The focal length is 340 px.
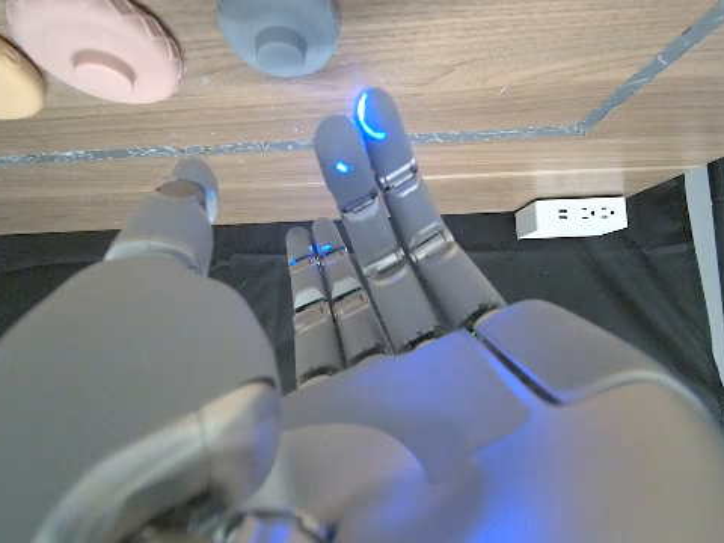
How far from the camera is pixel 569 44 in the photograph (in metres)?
0.212

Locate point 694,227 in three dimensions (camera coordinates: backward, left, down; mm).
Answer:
(-504, -493, -60)

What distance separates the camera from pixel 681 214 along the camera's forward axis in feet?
1.695

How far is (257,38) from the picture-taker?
0.171 meters

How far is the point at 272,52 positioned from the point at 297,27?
17 millimetres

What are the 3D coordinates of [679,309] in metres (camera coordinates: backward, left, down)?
(-0.511, -0.479, 0.054)

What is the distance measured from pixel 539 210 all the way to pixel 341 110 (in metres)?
0.369

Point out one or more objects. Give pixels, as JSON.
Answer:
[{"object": "grey ring", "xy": [276, 30]}]

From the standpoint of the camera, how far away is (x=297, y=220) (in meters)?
0.564

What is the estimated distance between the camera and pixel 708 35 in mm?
211

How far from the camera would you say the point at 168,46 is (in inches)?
7.34

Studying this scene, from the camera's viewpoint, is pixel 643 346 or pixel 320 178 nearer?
pixel 320 178

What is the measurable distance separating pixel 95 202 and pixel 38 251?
23.9 cm

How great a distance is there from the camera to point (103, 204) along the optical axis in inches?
17.82

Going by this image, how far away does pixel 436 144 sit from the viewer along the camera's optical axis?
0.330 m

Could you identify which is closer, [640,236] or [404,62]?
[404,62]

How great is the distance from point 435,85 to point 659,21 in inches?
5.05

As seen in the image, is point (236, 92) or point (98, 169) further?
point (98, 169)
